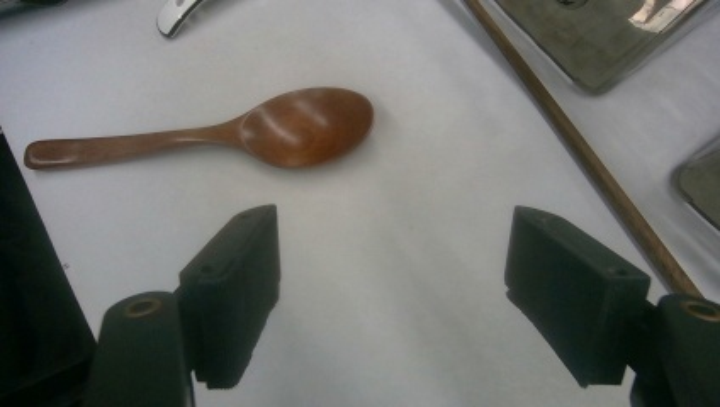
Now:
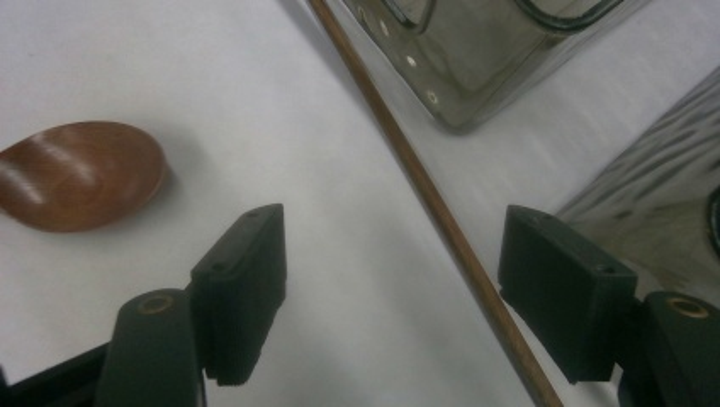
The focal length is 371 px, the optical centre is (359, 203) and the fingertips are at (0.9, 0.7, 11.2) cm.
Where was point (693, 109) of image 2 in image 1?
out of view
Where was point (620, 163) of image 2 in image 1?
out of view
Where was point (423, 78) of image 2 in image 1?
[562, 51]
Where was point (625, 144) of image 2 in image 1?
out of view
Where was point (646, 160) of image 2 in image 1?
out of view
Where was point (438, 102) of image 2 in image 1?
[576, 70]
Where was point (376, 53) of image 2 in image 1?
[518, 37]
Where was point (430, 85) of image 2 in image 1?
[568, 57]
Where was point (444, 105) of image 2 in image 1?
[581, 73]
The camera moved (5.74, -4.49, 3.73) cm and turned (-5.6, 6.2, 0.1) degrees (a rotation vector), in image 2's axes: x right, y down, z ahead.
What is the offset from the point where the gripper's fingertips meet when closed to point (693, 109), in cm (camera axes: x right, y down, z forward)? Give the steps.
In image 1: out of view, so can't triangulate
Estimated depth ~ 14.1 cm
Right of the camera = (x - centre x) * depth / focal length = (693 - 359) * 14.1 / 371 = 12.7 cm
Down from the camera = (y - centre y) * depth / focal length = (109 - 203) * 14.1 / 371 = -3.6 cm
Offset = (right, down, depth) - fingertips = (12.7, -3.6, 14.1) - (0.9, 0.7, 11.2) = (11.8, -4.3, 2.9) cm
Between the fingers? no
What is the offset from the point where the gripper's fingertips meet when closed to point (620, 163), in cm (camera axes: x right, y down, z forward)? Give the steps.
In image 1: out of view, so can't triangulate
Estimated depth ~ 14.8 cm
Right of the camera = (x - centre x) * depth / focal length = (620 - 359) * 14.8 / 371 = 10.4 cm
Down from the camera = (y - centre y) * depth / focal length = (163 - 203) * 14.8 / 371 = -1.6 cm
Offset = (right, down, depth) - fingertips = (10.4, -1.6, 14.8) - (0.9, 0.7, 11.2) = (9.5, -2.3, 3.6) cm
Between the fingers? no
